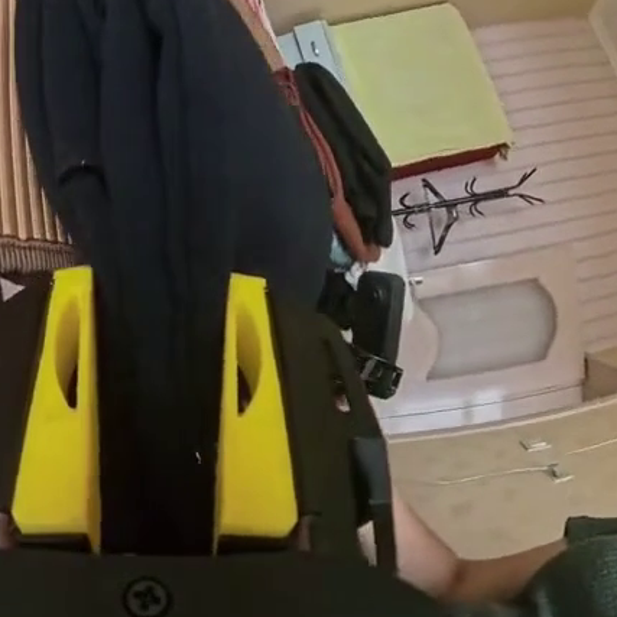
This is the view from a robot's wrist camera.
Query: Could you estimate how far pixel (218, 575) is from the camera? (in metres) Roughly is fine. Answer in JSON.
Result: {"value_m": 0.05}
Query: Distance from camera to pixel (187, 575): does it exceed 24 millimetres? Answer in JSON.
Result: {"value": true}
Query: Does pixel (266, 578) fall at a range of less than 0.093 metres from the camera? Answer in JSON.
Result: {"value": true}
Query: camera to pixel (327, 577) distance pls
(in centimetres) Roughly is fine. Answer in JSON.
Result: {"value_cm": 6}
